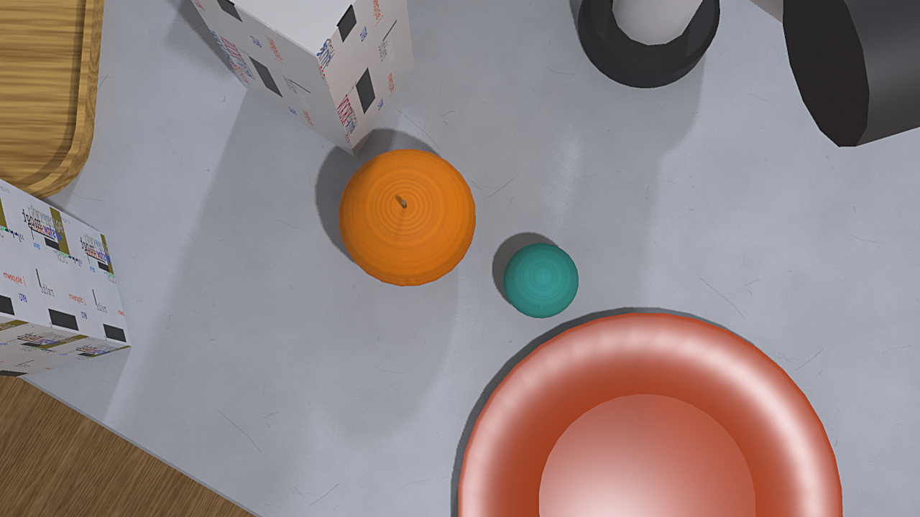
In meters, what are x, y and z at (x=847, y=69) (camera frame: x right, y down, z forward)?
(0.118, -0.057, 0.359)

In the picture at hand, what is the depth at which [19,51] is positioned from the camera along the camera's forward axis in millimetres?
707

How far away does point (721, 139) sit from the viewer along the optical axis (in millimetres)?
704

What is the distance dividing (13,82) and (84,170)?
68mm

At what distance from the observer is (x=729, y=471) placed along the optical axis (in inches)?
26.52

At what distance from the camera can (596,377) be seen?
0.675 meters

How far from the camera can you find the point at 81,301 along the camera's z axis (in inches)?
24.01

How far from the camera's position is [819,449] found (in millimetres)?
665

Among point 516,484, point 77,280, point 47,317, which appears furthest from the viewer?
point 516,484

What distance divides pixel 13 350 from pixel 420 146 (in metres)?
0.256

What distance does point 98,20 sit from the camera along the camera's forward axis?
0.706 m

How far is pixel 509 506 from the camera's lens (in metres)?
0.664

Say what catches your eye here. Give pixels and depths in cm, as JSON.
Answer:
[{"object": "ball", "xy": [540, 280], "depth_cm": 64.9}]

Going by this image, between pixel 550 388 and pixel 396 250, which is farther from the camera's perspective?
pixel 550 388

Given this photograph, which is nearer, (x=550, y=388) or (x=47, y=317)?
(x=47, y=317)

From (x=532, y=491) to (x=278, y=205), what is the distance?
222 mm

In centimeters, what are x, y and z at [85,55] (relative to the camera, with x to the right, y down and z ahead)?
(-21.9, -11.9, 69.0)

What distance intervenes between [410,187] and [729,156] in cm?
20.2
